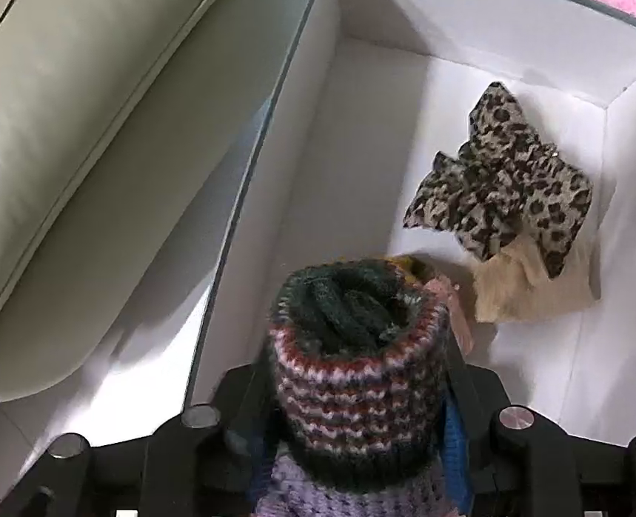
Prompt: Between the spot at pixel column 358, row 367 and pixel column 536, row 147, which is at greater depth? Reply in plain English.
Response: When the spot at pixel column 358, row 367 and pixel column 536, row 147 are compared by camera distance, the farther is pixel column 536, row 147.

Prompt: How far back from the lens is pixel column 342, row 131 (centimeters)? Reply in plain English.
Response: Seen from the camera, pixel column 342, row 131 lies at a depth of 26.5 cm.

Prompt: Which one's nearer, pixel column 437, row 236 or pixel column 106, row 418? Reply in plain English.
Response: Between pixel column 437, row 236 and pixel column 106, row 418, the one more in the foreground is pixel column 437, row 236.

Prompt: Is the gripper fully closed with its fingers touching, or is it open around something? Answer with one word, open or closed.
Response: open

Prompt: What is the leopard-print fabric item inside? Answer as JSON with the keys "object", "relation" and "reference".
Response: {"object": "leopard-print fabric item", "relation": "in", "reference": "white box"}

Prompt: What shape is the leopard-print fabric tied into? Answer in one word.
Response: bow

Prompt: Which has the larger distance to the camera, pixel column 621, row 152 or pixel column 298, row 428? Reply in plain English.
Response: As for pixel column 621, row 152 and pixel column 298, row 428, the farther away is pixel column 621, row 152.

